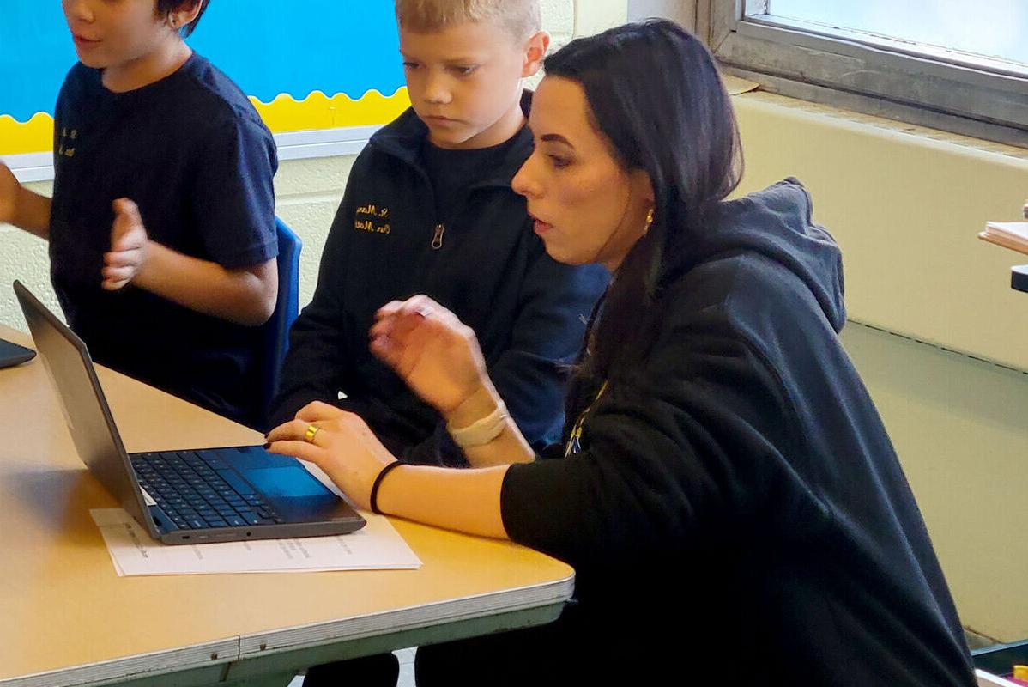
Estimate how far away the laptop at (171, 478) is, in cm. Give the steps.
Edge pixels: (17, 300), (365, 525)
Physical size ≈ 42.0 cm
Size in the image = √((365 − 17)² + (525 − 300)²) = 414 px
Focal length ≈ 2160 px
Depth = focal length × physical size ÷ size in the image = 2160 × 42.0 ÷ 414 = 219.1 cm
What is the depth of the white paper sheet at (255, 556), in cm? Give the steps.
Edge pixels: (105, 542), (406, 542)
Physical size ≈ 29.1 cm
Size in the image = 406 − 105 = 301 px
Depth = focal length × physical size ÷ size in the image = 2160 × 29.1 ÷ 301 = 208.8 cm
